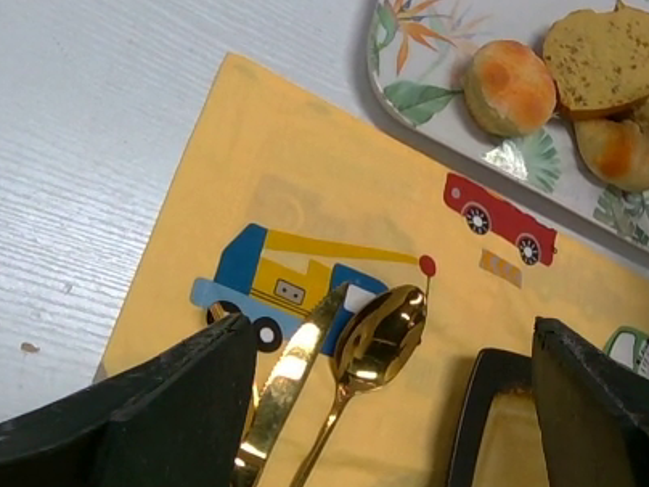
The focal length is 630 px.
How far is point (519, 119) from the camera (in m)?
0.409
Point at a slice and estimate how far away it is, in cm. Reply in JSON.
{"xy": [609, 60], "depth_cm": 45.5}
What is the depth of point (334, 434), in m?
0.336
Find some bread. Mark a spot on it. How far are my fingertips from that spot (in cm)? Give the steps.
Where the fingertips would meet: pixel (390, 331), depth ≈ 14.9 cm
Bread: pixel (510, 85), depth ≈ 40.3 cm
Forward = object depth - fingertip depth = 40.3 - 14.9 = 25.4 cm
Right of the fingertips ≈ 6.7 cm
Down from the fingertips ≈ -12.8 cm
Total distance = √(forward² + right² + down²) = √(25.4² + 6.7² + (-12.8)²) = 29.2 cm
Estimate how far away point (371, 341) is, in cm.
33.3
